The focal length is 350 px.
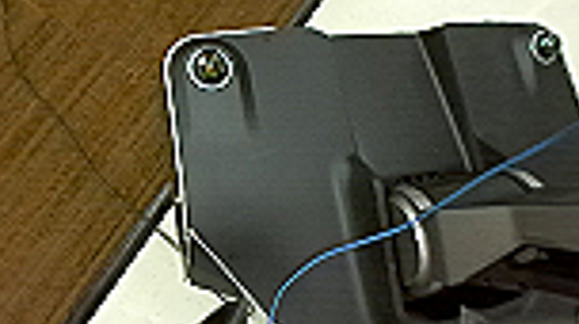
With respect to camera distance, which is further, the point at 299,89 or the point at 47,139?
the point at 47,139

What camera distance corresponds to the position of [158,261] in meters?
0.653

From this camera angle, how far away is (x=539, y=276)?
0.878ft

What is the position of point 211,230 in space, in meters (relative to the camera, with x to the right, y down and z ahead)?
(-0.086, 0.076, 0.384)

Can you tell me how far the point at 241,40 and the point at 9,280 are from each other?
0.584 metres

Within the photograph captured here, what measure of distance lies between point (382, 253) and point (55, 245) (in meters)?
0.584

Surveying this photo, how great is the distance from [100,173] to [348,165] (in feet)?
1.597

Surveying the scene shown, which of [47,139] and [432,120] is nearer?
[432,120]

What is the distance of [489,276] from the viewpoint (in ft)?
0.994

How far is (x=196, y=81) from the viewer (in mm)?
419

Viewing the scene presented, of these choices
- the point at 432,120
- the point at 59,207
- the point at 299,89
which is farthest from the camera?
the point at 59,207

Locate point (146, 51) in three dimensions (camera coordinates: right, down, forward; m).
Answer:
(-0.283, -0.220, 0.697)

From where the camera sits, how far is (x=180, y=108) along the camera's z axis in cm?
41.3

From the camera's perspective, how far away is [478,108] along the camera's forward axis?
0.502 meters

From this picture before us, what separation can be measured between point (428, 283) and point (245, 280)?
0.619 feet

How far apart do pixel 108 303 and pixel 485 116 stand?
0.711m

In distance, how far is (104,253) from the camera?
2.113 feet

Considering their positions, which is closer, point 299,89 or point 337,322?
point 337,322

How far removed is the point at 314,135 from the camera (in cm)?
42.9

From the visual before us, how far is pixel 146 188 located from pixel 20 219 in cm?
21.4

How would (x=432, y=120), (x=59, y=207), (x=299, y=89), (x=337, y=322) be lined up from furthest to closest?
(x=59, y=207) > (x=432, y=120) > (x=299, y=89) > (x=337, y=322)

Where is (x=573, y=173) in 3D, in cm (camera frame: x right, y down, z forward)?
(42.6, 1.7, 50.9)

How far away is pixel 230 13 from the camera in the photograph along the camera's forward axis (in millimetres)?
745
